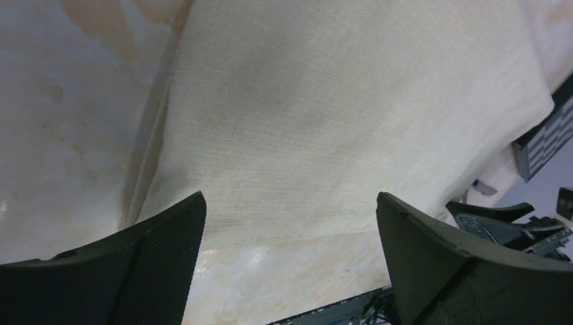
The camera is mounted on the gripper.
Query: Camera distance of the point at (353, 198)? Reply in plain English.
Result: The distance between the camera and the point at (353, 198) comes out to 27.6 cm.
Query: How far from the camera would you say the point at (134, 49) is? Reply in plain English.
Result: Looking through the camera, the point at (134, 49) is about 10.8 cm away.
Query: The point at (106, 265) vs the point at (510, 162): is the first one nearer the camera? Return a boolean.
Result: True
Query: Which is farther away in this picture, the point at (527, 149) or the point at (155, 64)? Reply in plain English.
Result: Comparing how far the point at (527, 149) and the point at (155, 64) are from the camera, the farther is the point at (527, 149).
Query: Please tell me the depth of the point at (107, 169) as seen from the camera. Reply in plain English.
Result: The point at (107, 169) sits 12.9 cm from the camera.
